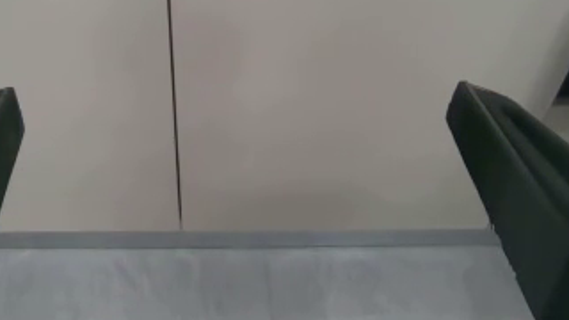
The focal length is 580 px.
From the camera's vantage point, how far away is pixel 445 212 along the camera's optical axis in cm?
82.2

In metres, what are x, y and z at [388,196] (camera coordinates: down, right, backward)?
(0.046, 0.131, -0.786)

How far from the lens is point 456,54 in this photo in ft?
2.047

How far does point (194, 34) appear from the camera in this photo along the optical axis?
0.566m

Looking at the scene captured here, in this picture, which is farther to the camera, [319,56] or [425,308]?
[425,308]

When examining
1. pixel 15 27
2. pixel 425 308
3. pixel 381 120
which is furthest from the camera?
pixel 425 308

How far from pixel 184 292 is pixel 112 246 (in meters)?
0.138

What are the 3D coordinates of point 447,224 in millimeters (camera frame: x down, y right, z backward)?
(88, 218, -842)

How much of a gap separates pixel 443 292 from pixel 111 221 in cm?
49.9

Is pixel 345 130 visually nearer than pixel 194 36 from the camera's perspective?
No

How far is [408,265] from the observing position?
0.934 meters

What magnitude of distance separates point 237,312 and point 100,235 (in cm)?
24.2

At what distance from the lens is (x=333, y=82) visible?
0.632 metres

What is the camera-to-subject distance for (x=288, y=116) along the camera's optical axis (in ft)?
2.173

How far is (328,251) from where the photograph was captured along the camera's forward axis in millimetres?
935

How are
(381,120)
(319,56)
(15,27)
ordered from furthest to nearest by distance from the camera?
(381,120), (319,56), (15,27)

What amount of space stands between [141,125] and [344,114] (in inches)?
9.02

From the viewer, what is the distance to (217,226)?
79.8cm

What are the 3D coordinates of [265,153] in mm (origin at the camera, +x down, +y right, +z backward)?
(-8, -24, -703)

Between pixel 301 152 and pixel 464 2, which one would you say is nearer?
pixel 464 2

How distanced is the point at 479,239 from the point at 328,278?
0.242 meters

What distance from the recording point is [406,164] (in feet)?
2.435

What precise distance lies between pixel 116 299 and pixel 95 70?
40.9 centimetres
